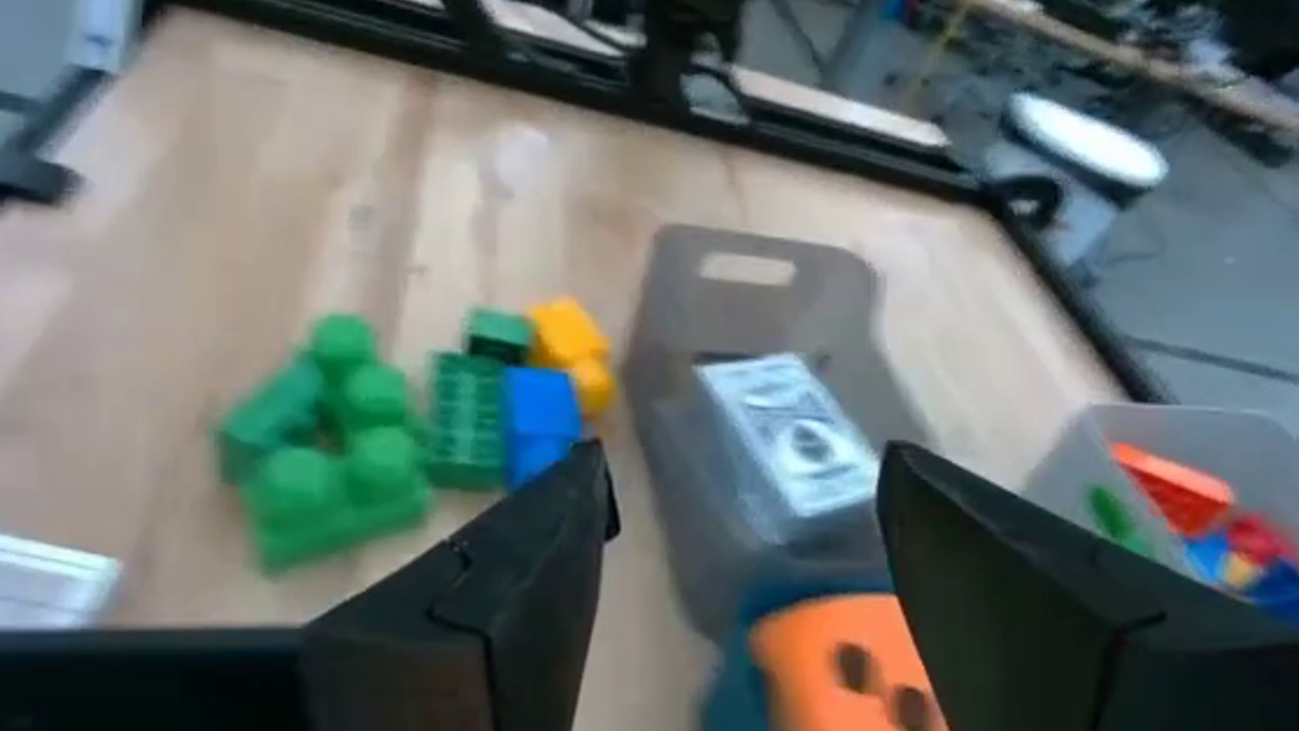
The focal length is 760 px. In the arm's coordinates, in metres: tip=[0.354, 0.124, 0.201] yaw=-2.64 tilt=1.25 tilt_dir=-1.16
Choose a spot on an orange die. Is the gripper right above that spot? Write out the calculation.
Orange die: at (853, 664)
Spot straight below the gripper: below the image
Error right in the image ≈ 0.087 m
Error up in the image ≈ 0.046 m
Image right, in the arm's axes = (cos(yaw), sin(yaw)) = (cos(-2.64), sin(-2.64)) = (-0.877, -0.481)
Image up, in the arm's axes = (-sin(yaw), cos(yaw)) = (0.481, -0.877)
Move = error right × image right + error up × image up = 0.087 × (-0.877, -0.481) + 0.046 × (0.481, -0.877) = (-0.054, -0.082) m
Goal = tip + move = (0.354, 0.124) + (-0.054, -0.082) = (0.300, 0.042) m
Distance to move = √((-0.054)² + (-0.082)²) = 0.098 m
Lined up (within 0.02 m)? 0.098 ≥ 0.02, so no
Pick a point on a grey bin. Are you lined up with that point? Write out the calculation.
Grey bin: at (762, 396)
Spot straight below the gripper: below the image
Error right in the image ≈ 0.083 m
Error up in the image ≈ 0.200 m
Image right, in the arm's axes = (cos(yaw), sin(yaw)) = (cos(-2.64), sin(-2.64)) = (-0.877, -0.481)
Image up, in the arm's axes = (-sin(yaw), cos(yaw)) = (0.481, -0.877)
Move = error right × image right + error up × image up = 0.083 × (-0.877, -0.481) + 0.200 × (0.481, -0.877) = (0.023, -0.215) m
Goal = tip + move = (0.354, 0.124) + (0.023, -0.215) = (0.377, -0.091) m
Distance to move = √(0.023² + (-0.215)²) = 0.216 m
Lined up (within 0.02 m)? 0.216 ≥ 0.02, so no
